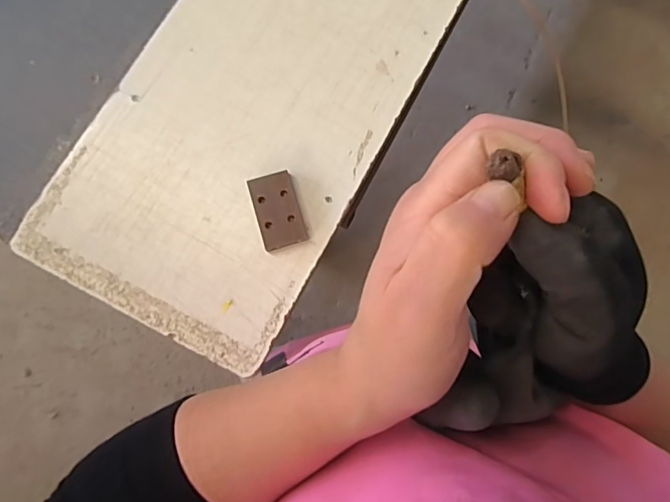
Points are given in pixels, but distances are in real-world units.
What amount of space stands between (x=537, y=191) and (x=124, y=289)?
2.049 ft

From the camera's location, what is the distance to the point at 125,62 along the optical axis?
0.73m

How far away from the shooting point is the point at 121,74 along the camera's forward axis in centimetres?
72.5

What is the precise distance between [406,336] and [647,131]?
167.1 cm

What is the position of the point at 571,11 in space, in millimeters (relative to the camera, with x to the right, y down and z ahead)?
(808, -817, 1488)

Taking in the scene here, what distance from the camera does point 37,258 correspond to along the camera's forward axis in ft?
2.21

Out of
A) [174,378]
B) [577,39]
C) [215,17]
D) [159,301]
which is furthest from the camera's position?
[577,39]

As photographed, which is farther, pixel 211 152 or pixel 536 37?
pixel 536 37

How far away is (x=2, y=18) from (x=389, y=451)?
0.86 m

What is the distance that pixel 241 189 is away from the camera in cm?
68.2

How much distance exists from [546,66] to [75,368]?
165.1 cm

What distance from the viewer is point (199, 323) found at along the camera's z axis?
653mm

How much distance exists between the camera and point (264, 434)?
21.0 centimetres

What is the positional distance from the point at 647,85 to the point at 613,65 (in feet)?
0.42

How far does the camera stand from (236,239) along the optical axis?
2.192ft

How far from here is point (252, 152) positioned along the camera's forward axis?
0.69 m

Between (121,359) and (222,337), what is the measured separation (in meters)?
0.84

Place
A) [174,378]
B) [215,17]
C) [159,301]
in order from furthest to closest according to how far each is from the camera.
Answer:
[174,378] > [215,17] > [159,301]

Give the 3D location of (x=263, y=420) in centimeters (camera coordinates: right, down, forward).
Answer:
(-3.0, 7.4, 21.2)

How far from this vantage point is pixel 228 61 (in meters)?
0.71

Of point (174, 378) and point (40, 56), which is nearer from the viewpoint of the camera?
point (40, 56)

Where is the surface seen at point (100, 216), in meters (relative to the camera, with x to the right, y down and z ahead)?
(-0.324, -0.049, 0.684)

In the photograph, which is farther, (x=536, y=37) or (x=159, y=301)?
(x=536, y=37)
